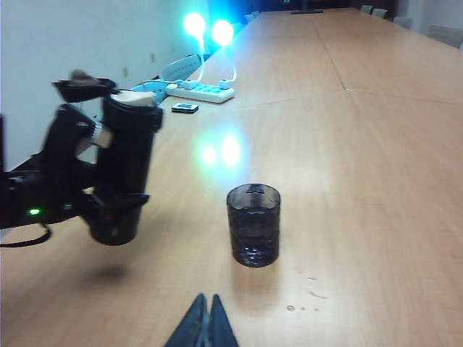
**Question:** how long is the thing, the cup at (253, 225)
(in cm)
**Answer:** 12.2cm.

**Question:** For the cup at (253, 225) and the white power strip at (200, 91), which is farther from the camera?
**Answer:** The white power strip is deeper.

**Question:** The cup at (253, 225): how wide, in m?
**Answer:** Maybe 0.072m.

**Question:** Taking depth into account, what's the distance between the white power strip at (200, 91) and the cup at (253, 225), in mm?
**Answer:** Approximately 902mm.

